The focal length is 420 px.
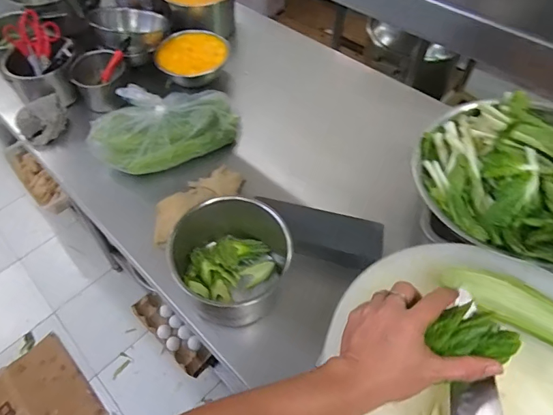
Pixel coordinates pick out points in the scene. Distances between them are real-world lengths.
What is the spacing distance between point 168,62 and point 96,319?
42.51 inches

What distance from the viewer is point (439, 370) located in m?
0.449

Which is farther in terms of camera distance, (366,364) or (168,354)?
(168,354)

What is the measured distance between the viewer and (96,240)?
1.655 m

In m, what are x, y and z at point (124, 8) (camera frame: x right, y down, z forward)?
(-0.382, -0.499, 0.999)

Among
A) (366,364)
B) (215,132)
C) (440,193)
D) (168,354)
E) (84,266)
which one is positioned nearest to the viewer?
(366,364)

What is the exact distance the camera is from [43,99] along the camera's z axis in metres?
0.880

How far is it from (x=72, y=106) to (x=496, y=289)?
891 mm

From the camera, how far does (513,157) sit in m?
0.661

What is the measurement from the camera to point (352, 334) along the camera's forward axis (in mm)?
487

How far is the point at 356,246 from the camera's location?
721 millimetres

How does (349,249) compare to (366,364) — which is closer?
(366,364)

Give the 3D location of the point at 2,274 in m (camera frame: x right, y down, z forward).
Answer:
(-1.156, 0.286, 1.666)

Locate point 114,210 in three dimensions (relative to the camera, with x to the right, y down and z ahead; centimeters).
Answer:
(-37.5, 0.6, 93.9)

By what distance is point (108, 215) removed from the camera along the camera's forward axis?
938 millimetres

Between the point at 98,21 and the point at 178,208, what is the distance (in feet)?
1.794

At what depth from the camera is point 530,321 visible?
1.839 ft

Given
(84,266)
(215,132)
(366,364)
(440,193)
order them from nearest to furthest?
1. (366,364)
2. (440,193)
3. (215,132)
4. (84,266)

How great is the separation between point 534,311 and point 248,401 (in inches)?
14.71

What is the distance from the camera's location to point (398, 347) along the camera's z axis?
0.450m

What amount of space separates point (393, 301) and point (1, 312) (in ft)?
5.485

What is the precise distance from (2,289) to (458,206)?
171.4 cm

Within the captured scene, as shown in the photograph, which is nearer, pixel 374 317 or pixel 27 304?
pixel 374 317
